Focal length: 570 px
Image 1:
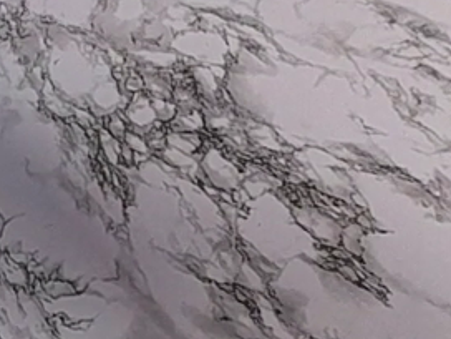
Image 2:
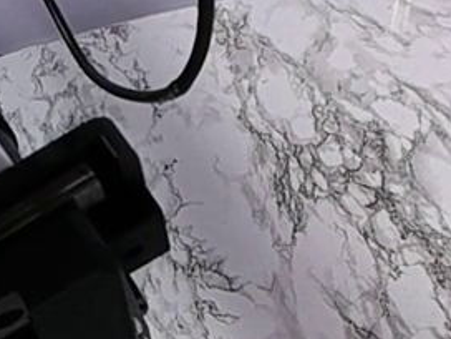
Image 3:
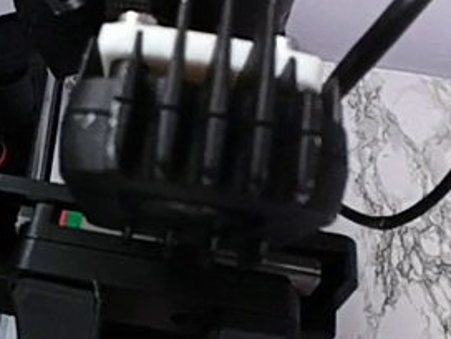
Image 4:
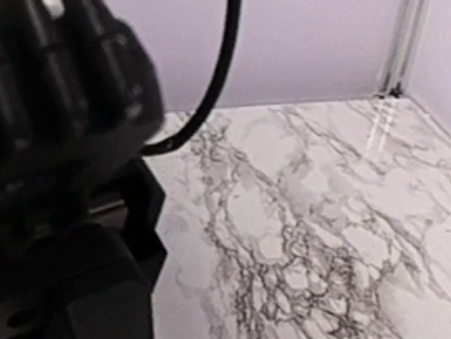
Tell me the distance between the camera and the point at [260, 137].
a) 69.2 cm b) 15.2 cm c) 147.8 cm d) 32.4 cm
a) 69.2 cm
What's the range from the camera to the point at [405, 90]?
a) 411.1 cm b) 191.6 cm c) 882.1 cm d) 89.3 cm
d) 89.3 cm
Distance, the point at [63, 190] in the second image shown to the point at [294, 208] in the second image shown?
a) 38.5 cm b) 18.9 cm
a) 38.5 cm
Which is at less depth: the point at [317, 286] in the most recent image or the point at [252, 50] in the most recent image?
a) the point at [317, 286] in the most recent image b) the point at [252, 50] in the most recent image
a) the point at [317, 286] in the most recent image
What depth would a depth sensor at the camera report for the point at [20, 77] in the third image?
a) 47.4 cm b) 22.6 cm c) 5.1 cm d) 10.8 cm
a) 47.4 cm
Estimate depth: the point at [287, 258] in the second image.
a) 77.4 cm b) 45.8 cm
b) 45.8 cm
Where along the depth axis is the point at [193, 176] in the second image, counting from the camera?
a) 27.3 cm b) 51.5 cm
b) 51.5 cm
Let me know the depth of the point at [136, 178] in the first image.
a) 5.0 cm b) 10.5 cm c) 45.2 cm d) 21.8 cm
c) 45.2 cm
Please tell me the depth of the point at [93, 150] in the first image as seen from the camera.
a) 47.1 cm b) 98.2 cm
a) 47.1 cm
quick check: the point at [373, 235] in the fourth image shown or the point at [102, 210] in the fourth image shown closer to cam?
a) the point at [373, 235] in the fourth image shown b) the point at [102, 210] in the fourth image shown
b) the point at [102, 210] in the fourth image shown
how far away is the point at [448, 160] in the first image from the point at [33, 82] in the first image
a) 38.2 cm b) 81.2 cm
a) 38.2 cm
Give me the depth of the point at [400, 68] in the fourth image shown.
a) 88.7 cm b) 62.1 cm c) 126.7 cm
a) 88.7 cm
